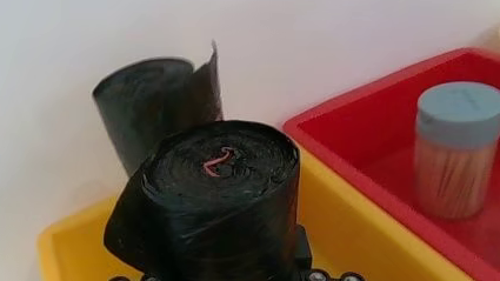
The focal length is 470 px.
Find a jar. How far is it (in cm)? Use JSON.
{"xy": [461, 114], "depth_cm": 27.8}
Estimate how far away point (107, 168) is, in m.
0.311
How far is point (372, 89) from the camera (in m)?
0.355
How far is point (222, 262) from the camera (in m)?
0.133
